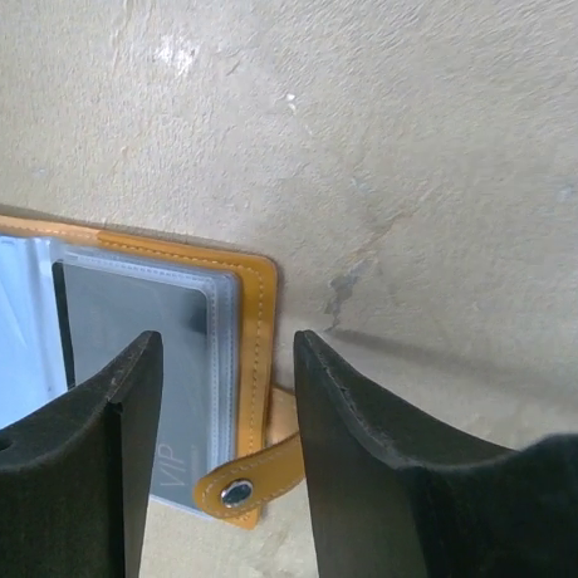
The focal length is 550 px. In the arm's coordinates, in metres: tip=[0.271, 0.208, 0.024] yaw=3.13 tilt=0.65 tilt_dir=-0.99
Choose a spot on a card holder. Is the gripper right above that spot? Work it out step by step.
Card holder: pixel (32, 273)
Going straight down, the gripper lands at: (244, 323)
Gap right in the image ≈ -0.074 m
Gap up in the image ≈ 0.006 m
Image right, in the arm's axes = (cos(yaw), sin(yaw)) = (cos(3.13), sin(3.13)) = (-1.000, 0.012)
Image up, in the arm's axes = (-sin(yaw), cos(yaw)) = (-0.012, -1.000)
Move = gap right · image right + gap up · image up = -0.074 · (-1.000, 0.012) + 0.006 · (-0.012, -1.000) = (0.074, -0.007) m
New position = tip + move = (0.271, 0.208) + (0.074, -0.007) = (0.345, 0.201) m
Distance to move = √(0.074² + (-0.007)²) = 0.074 m
Lined up (within 0.02 m)? 0.074 ≥ 0.02, so no
